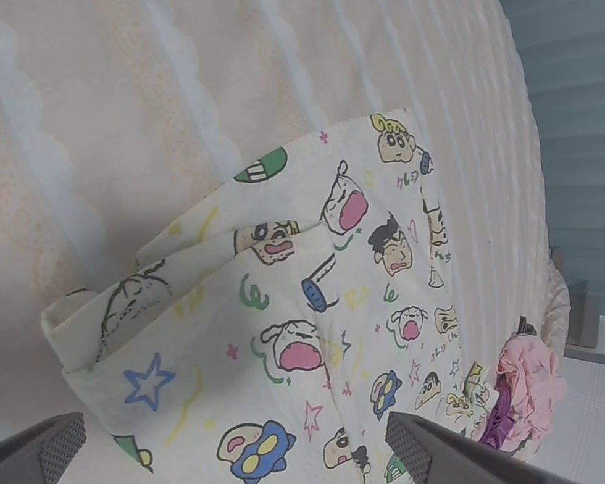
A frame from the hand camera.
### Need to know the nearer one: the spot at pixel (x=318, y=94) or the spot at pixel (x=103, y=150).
spot at pixel (x=103, y=150)

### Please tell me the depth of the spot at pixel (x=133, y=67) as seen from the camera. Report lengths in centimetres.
12

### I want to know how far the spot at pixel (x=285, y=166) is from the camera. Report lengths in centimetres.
18

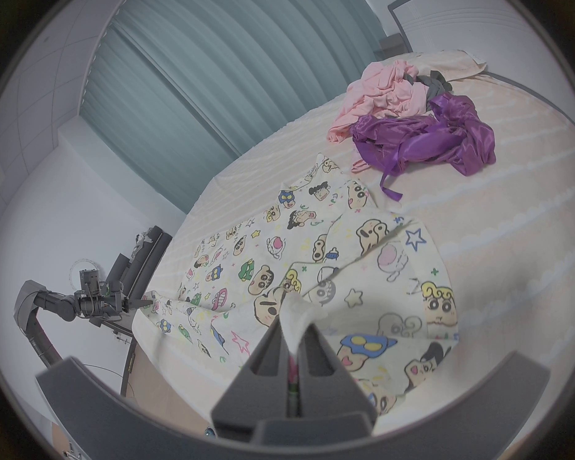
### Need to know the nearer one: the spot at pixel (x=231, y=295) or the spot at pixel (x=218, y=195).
spot at pixel (x=231, y=295)

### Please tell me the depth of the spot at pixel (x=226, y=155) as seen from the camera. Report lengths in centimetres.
157

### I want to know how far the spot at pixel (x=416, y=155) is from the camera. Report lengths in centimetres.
18

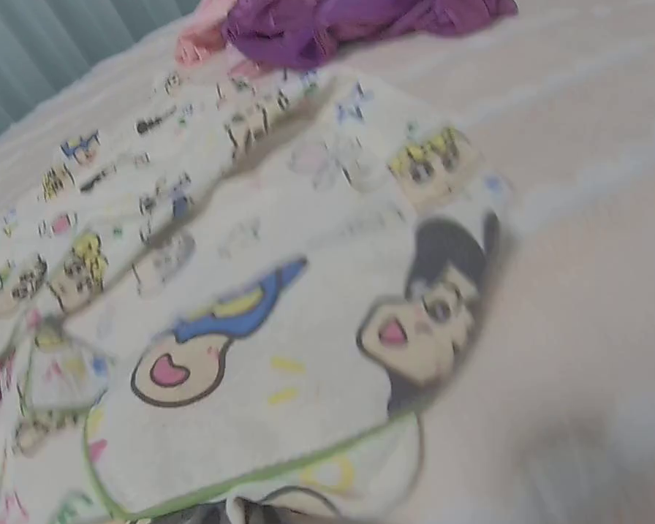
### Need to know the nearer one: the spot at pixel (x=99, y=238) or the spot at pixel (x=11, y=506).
spot at pixel (x=11, y=506)

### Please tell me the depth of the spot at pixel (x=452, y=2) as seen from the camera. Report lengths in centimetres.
25

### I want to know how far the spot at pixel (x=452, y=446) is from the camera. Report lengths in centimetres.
9

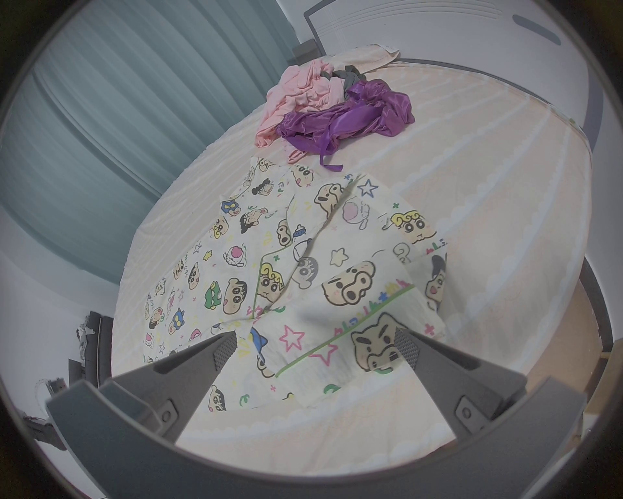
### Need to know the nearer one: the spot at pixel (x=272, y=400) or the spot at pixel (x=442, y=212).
spot at pixel (x=272, y=400)

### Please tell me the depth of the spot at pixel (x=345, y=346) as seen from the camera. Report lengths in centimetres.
13

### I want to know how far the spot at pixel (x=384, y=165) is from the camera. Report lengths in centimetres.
22

